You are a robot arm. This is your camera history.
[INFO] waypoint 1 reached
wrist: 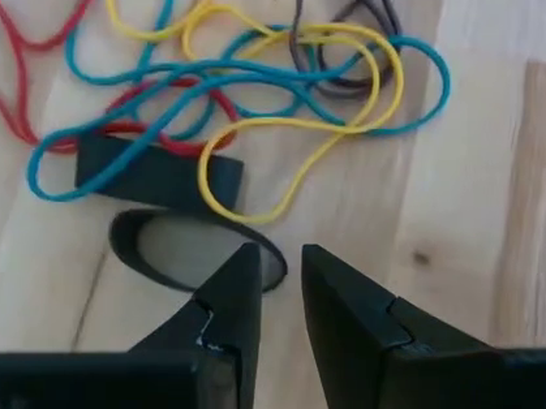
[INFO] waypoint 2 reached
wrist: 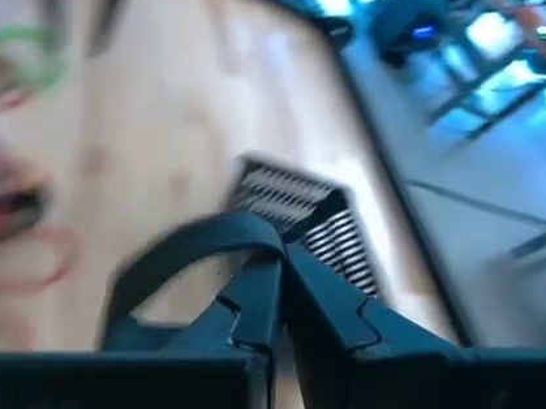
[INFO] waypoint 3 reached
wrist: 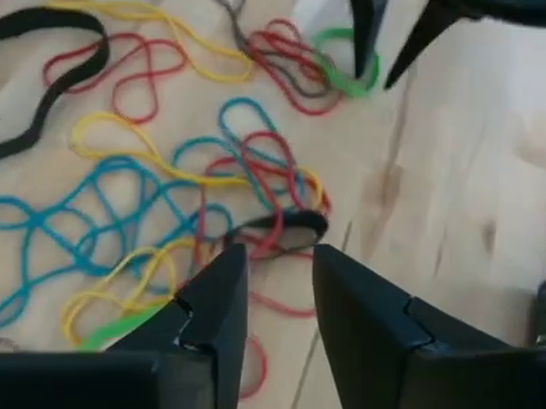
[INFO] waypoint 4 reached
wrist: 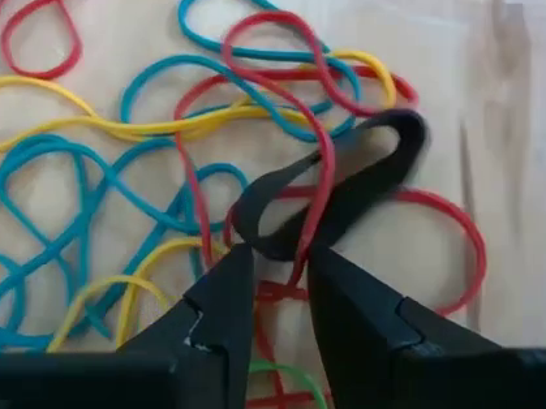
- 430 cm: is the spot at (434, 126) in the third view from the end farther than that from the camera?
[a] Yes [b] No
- b
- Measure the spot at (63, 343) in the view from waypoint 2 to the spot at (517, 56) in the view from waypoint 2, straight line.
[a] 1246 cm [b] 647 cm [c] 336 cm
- c
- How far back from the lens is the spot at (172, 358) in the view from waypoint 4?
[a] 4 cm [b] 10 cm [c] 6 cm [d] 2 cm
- a
